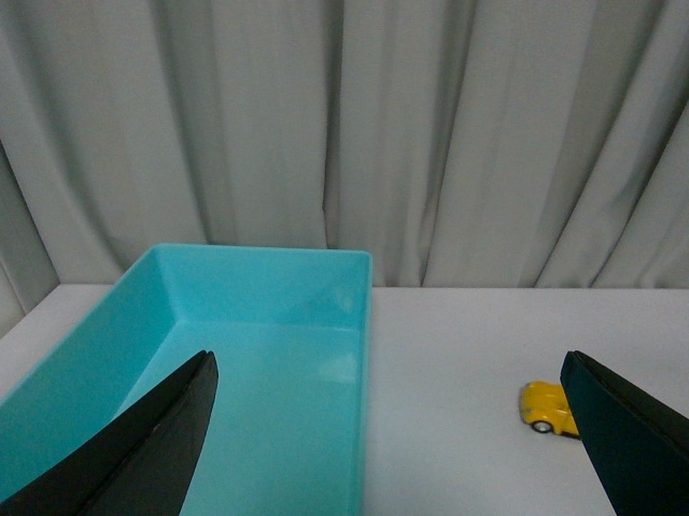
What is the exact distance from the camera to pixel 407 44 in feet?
1.316

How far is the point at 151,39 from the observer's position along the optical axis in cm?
39.1

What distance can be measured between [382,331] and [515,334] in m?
0.153

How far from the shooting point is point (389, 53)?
1.324ft

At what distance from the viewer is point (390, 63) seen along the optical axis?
410 millimetres

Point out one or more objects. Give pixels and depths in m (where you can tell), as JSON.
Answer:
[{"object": "teal plastic bin", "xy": [366, 323], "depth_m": 0.363}, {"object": "toy", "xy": [547, 407]}]

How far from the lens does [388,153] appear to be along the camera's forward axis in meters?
0.466

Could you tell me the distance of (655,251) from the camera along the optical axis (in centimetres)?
52.9

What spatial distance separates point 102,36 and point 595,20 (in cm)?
45.9

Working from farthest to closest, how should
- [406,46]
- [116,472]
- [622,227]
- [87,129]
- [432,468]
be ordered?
[622,227], [87,129], [406,46], [432,468], [116,472]

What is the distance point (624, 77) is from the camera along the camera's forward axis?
1.393 feet

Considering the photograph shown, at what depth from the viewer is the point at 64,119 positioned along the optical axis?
44.9 centimetres

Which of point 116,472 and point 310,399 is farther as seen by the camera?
point 310,399

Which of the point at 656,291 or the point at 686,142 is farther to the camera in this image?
the point at 656,291

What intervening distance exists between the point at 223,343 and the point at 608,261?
1.608ft

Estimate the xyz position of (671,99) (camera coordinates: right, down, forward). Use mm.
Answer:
(327, -165, 426)

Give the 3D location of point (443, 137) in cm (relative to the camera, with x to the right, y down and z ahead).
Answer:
(10.7, -13.8, 46.4)

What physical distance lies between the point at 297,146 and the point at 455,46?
0.185 m
